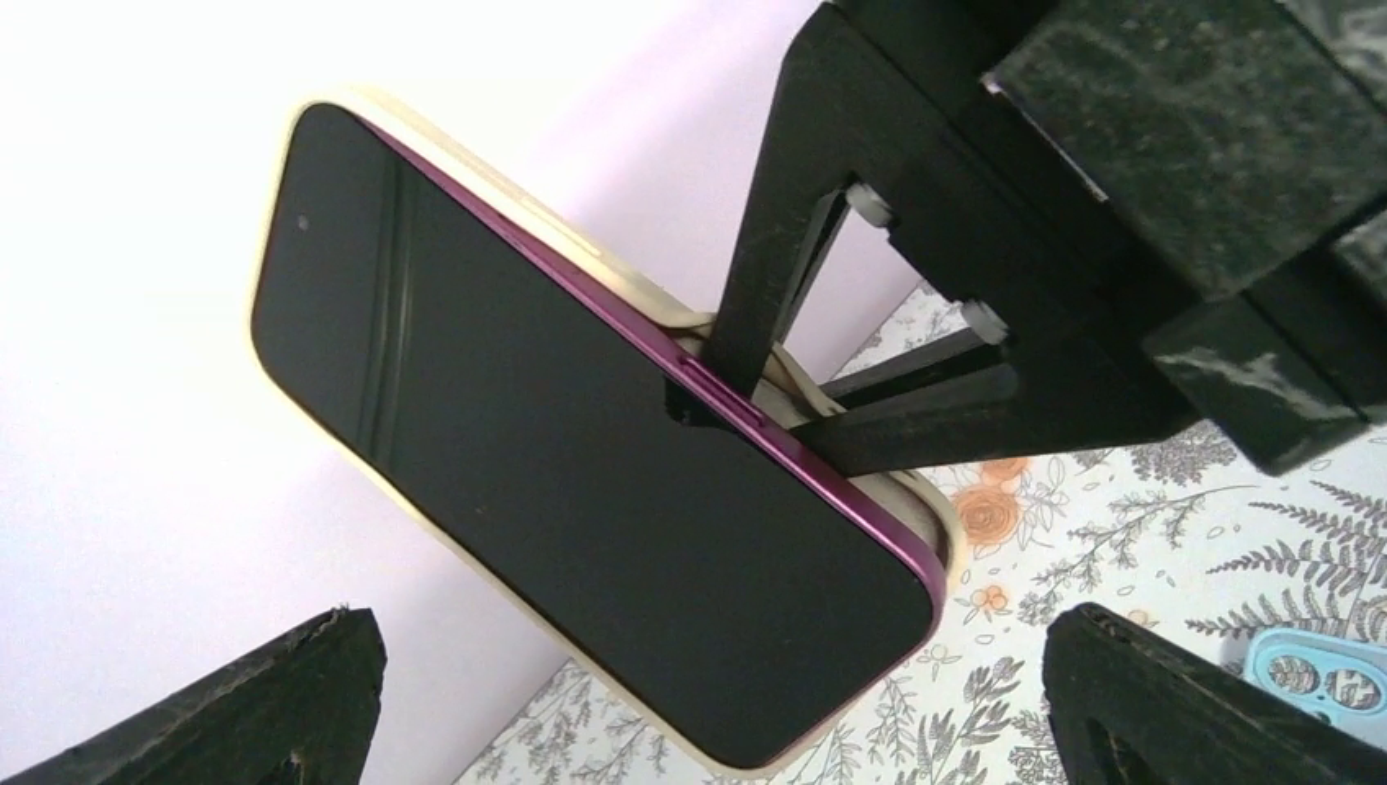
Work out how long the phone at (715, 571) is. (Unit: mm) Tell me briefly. The length of the phone at (715, 571) is about 145mm.
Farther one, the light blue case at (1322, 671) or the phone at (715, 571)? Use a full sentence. Between the light blue case at (1322, 671) and the phone at (715, 571), the object deeper in the scene is the light blue case.
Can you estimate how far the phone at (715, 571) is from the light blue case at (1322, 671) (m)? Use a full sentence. The estimated distance from the phone at (715, 571) to the light blue case at (1322, 671) is 0.311m.
